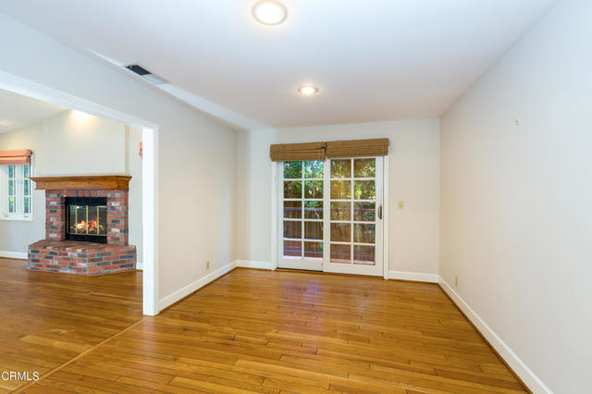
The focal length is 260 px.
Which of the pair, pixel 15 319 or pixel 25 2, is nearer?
pixel 25 2

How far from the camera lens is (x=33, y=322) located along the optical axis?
269cm

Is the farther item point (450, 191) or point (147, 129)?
point (450, 191)

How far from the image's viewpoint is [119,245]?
4.63 metres

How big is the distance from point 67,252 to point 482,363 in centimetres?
573

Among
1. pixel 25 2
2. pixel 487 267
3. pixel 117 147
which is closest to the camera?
pixel 25 2

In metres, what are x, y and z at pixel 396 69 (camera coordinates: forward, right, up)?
(2.37, 0.90, 1.15)

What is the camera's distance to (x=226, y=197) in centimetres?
437

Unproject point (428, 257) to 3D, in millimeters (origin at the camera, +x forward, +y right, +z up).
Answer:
(3908, 1973, -901)

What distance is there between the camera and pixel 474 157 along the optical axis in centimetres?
263

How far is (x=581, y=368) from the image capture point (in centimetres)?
137

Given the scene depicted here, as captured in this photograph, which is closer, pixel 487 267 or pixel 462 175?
pixel 487 267

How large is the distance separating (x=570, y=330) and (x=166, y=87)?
3.70 meters

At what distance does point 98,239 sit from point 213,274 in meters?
2.59

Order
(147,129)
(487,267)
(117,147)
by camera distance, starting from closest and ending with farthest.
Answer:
(487,267) → (147,129) → (117,147)

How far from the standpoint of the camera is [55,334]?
2455 mm

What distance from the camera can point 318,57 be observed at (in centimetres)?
216

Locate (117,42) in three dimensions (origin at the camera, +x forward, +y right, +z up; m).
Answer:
(1.94, -1.31, 1.14)

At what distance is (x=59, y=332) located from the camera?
8.16 feet

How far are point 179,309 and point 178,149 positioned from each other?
189 cm

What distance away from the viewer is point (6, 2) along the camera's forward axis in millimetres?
1536

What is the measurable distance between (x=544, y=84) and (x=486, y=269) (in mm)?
1570

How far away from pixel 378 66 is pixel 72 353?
3535 millimetres
